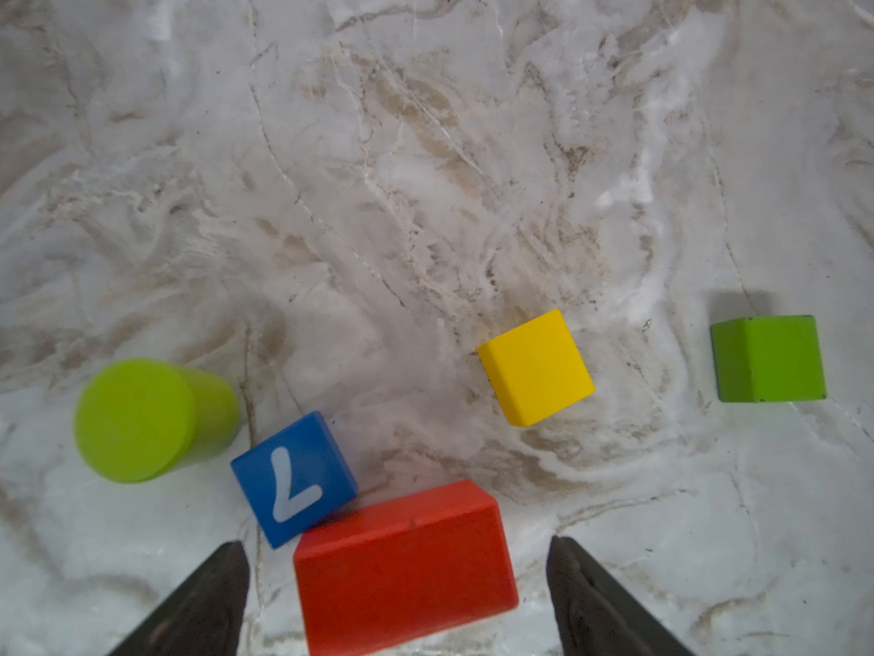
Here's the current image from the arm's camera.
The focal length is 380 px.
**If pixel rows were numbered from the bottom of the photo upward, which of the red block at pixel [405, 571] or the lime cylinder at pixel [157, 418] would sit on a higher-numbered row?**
The lime cylinder.

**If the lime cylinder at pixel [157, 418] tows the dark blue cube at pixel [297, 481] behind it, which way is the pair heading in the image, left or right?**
Left.

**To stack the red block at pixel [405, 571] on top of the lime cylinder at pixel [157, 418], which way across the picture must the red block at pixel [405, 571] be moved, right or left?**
Left.

